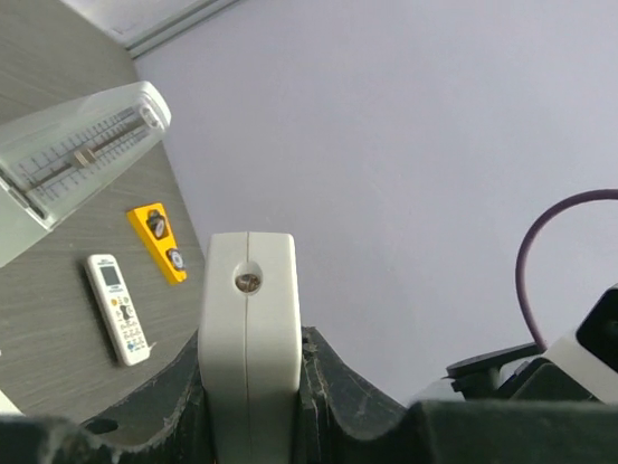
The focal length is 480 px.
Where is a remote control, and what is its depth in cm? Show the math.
Location: (110, 287)
Endpoints: (98, 255), (137, 362)
Apparent span = √((137 − 98)² + (362 − 255)²) = 114 px
Physical span ≈ 12.8 cm
Depth = focal length × physical span / apparent span = 480 × 12.8 / 114 = 53.9 cm
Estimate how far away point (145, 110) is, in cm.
37.9
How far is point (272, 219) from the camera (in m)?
0.906
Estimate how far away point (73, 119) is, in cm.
38.0
